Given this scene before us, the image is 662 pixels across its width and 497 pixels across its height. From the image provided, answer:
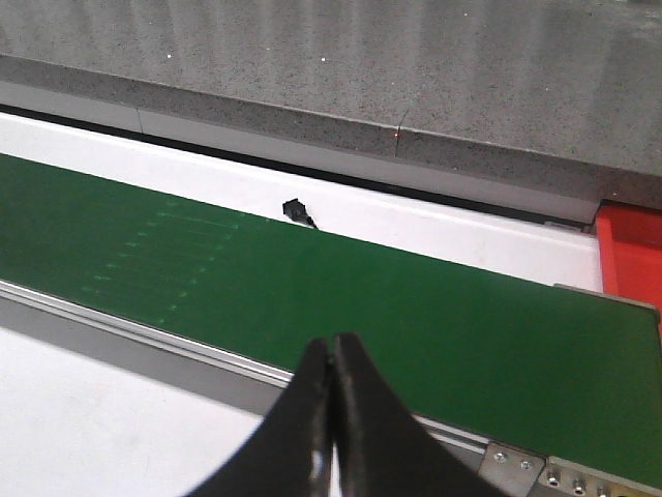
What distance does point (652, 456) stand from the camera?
308 mm

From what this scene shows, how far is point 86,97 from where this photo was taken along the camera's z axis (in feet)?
2.284

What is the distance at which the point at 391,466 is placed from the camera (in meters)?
0.066

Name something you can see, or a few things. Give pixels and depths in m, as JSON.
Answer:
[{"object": "red tray", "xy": [631, 254], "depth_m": 0.546}]

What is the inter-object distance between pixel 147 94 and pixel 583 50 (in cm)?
60.7

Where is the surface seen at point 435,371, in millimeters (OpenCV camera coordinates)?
(74, 93, 351)

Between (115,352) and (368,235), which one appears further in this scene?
(368,235)

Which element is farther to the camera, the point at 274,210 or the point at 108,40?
the point at 108,40

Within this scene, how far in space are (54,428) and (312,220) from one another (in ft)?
1.035

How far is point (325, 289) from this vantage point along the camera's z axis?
1.337 ft

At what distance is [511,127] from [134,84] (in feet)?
1.511

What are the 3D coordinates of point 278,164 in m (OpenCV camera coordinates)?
(-0.064, -0.094, 0.663)

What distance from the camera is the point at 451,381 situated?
345mm

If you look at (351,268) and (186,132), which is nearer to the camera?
(351,268)

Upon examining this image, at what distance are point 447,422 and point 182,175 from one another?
0.461 m

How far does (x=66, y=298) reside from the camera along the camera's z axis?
39.7cm

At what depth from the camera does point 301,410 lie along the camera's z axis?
0.268 ft

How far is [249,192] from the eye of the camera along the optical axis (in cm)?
62.5
